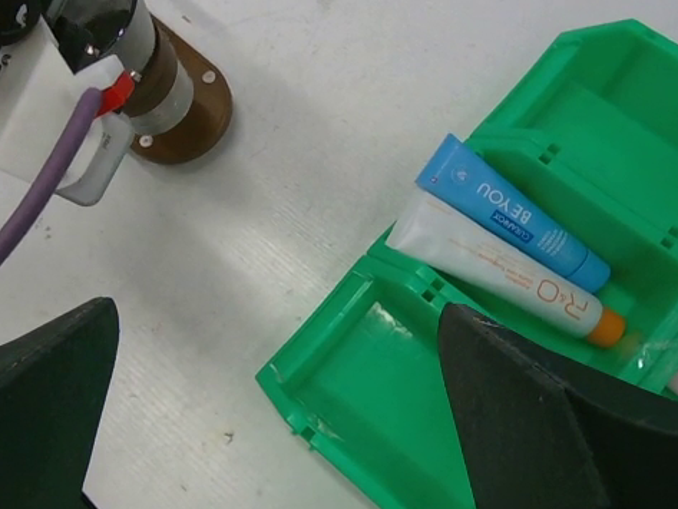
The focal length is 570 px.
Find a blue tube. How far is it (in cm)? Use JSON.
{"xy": [456, 175], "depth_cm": 39.8}
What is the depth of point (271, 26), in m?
0.517
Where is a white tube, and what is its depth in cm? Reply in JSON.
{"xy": [430, 232], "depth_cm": 39.2}
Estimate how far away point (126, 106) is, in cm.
38.6
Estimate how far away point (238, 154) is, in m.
0.485
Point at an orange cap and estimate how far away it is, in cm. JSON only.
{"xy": [607, 333], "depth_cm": 38.0}
